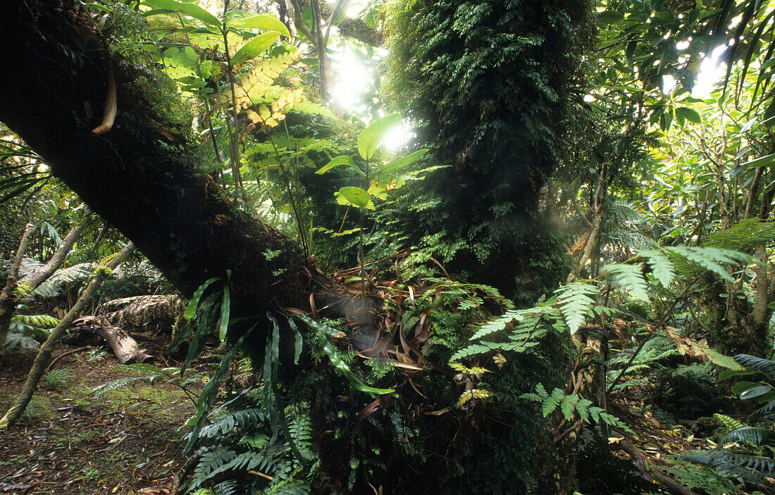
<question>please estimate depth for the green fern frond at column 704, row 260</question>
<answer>roughly 46.2 in</answer>
